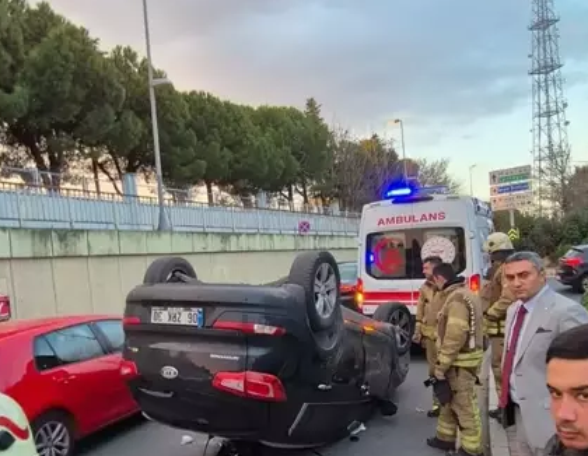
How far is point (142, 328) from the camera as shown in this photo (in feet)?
14.6

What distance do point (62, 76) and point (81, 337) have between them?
63.4ft

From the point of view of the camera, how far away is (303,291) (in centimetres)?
433

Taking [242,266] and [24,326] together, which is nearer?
[24,326]

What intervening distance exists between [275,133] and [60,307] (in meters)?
31.1

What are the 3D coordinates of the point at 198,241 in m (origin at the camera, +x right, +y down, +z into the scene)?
(-3.46, 0.48, 21.15)

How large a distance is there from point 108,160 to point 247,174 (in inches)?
461

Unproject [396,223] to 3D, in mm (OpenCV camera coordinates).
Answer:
(1666, -80, 9937)

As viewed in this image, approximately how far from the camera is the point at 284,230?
29970mm

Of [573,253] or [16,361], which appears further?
[573,253]

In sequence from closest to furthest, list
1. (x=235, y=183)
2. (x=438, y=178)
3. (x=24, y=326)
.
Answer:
(x=24, y=326), (x=235, y=183), (x=438, y=178)

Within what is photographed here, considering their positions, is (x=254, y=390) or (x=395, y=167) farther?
(x=395, y=167)

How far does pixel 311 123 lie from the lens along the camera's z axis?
160ft

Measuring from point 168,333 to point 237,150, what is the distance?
1392 inches

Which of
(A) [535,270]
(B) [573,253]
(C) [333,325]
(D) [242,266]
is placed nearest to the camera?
(A) [535,270]

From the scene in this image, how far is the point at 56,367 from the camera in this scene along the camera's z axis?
5.56 metres

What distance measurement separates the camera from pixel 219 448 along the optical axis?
5742 mm

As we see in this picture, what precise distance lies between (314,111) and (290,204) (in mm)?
22310

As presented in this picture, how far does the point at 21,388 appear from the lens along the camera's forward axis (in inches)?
200

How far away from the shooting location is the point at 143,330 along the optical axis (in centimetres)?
446

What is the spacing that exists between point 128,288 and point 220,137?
21.5 meters

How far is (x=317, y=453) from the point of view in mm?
5607

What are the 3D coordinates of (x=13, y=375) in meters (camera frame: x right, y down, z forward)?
(-2.51, 1.32, 5.09)
